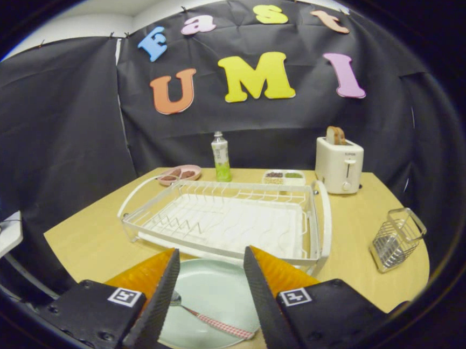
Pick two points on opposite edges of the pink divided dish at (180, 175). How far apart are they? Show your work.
Actual size ≈ 21.4 cm
Edges: (157, 179), (201, 169)
Apparent size = √((201 − 157)² + (179 − 169)²) = 45 px
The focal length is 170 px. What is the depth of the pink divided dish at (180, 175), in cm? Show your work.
Depth = focal length × actual size ÷ apparent size = 170 × 21.4 ÷ 45 = 80.8 cm
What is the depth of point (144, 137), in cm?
100.8
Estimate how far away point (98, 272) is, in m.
0.247
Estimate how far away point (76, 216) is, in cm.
49.5
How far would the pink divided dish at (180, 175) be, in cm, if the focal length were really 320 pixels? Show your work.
Depth = focal length × actual size ÷ apparent size = 320 × 21.4 ÷ 45 = 152.2 cm
